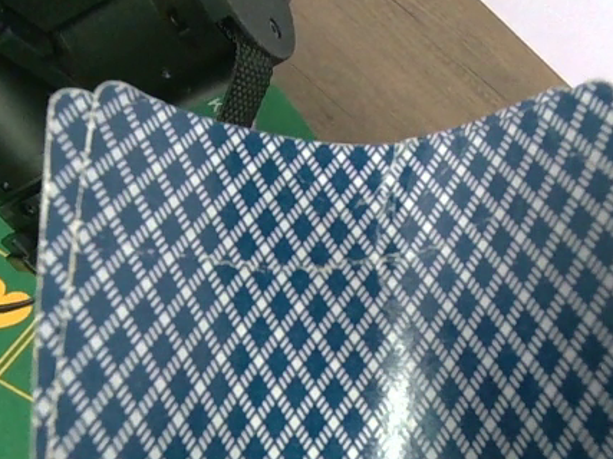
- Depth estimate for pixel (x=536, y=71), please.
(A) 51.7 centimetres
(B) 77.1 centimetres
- A
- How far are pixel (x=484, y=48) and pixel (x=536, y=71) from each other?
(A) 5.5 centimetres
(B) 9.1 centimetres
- A
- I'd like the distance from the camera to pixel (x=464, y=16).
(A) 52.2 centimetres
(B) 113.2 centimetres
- A
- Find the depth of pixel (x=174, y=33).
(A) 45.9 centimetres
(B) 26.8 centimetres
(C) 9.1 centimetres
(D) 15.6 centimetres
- D
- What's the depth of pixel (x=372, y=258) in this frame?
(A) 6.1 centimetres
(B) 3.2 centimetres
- A
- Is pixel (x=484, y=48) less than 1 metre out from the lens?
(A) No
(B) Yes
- B
